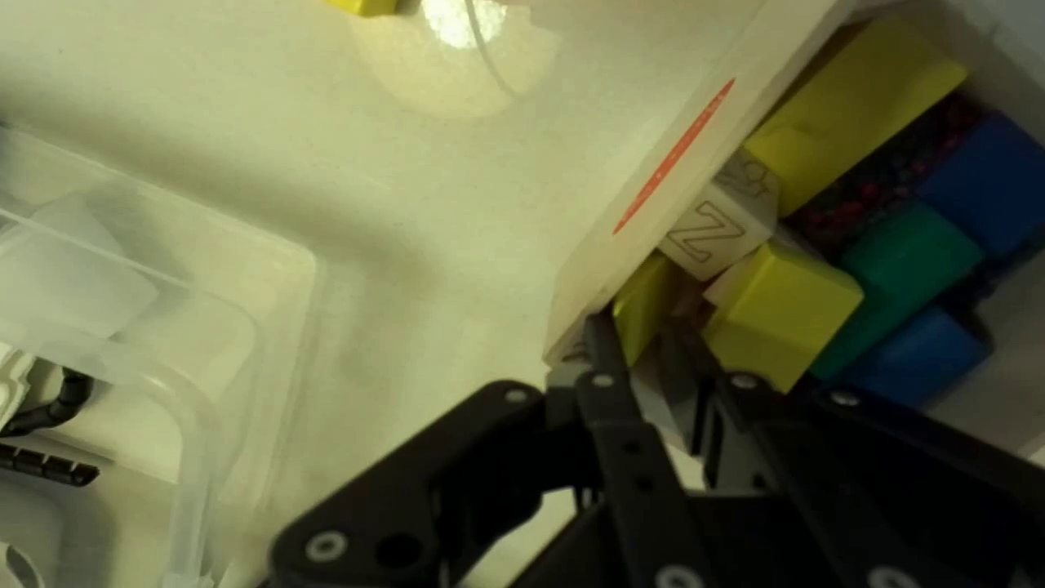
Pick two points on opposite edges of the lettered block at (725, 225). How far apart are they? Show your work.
Physical span ≈ 3.9 cm
Edges: (687, 271), (771, 173)
Span in pixels = √((771 - 687)² + (271 - 173)²) = 129 px
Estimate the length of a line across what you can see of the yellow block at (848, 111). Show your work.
Physical span ≈ 2.9 cm
Edges: (817, 71), (876, 147)
Span in pixels = √((876 - 817)² + (147 - 71)²) = 96 px
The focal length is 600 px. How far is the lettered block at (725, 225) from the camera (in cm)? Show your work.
Depth = focal length × physical span / span in pixels = 600 × 3.9 / 129 = 18.1 cm
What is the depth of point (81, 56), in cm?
21.2
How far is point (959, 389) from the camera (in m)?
0.198
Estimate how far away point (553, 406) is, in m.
0.126
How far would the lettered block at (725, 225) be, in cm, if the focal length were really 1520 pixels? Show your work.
Depth = focal length × physical span / span in pixels = 1520 × 3.9 / 129 = 46.0 cm
